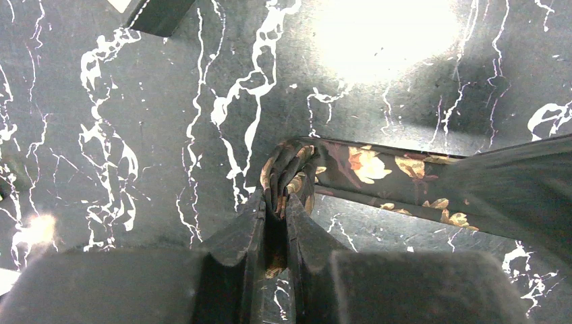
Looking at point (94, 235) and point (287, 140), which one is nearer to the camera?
point (287, 140)

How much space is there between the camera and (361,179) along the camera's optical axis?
0.180 meters

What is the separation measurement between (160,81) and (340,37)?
0.132m

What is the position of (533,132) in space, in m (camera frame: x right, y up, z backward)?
(0.165, 0.021, -0.188)

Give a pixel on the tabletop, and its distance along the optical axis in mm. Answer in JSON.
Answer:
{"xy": [135, 102], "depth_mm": 223}

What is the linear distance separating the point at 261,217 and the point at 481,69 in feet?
0.566

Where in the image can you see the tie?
[378,169]

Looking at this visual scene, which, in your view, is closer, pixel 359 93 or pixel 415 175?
pixel 415 175

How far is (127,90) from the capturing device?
22.1 cm

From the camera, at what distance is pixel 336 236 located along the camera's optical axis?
23.0cm

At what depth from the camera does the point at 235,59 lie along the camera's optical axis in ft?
0.666

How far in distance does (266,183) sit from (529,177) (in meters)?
0.108

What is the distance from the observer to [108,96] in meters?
0.224

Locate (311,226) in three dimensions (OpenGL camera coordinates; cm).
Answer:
(1.0, -2.1, -9.8)

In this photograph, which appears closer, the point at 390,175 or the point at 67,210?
the point at 390,175

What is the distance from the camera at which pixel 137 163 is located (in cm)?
23.7

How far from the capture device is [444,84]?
0.188 m

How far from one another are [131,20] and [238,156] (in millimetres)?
109

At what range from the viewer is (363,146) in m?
0.183
